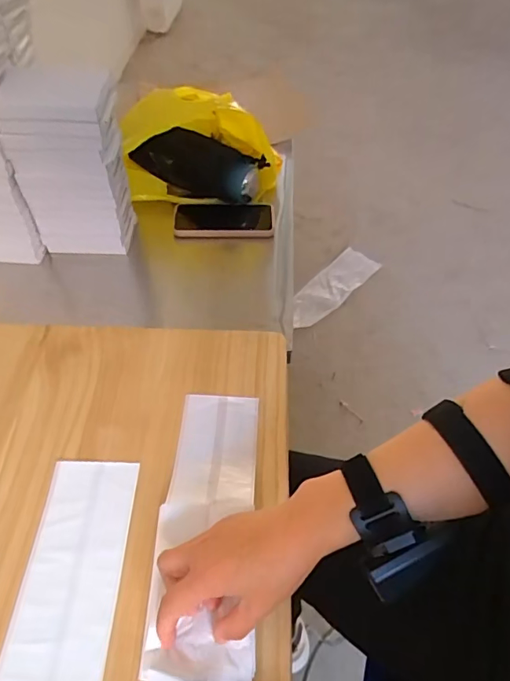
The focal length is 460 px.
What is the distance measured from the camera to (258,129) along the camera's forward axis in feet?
2.497

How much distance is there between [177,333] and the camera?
55.3 centimetres

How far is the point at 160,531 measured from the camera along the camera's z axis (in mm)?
392

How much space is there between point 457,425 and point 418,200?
1641 mm

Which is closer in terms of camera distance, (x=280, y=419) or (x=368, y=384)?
(x=280, y=419)

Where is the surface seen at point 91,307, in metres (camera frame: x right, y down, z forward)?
(-0.289, -0.058, 0.802)

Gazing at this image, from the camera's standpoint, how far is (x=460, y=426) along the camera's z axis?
317mm

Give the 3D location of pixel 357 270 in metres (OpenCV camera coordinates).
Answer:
(0.311, -0.211, 1.426)

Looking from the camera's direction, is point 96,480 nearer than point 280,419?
Yes

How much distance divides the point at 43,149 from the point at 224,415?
41.3 centimetres

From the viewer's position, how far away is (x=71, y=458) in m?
0.446

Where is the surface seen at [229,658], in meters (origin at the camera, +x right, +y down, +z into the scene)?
(-0.019, 0.237, 0.333)

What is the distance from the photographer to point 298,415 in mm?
1092

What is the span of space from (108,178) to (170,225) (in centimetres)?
19.4

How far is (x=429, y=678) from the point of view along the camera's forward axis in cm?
38.3

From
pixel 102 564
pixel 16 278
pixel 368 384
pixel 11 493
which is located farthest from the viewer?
pixel 368 384

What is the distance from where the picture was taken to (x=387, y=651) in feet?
1.308

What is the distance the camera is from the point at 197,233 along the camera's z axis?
75.4cm

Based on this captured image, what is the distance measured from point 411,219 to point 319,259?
39.7 centimetres

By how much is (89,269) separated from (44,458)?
0.404 m

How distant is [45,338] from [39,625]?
1.018 ft

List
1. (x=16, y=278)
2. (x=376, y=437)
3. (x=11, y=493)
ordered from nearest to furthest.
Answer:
1. (x=11, y=493)
2. (x=16, y=278)
3. (x=376, y=437)

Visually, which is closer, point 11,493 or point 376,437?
point 11,493
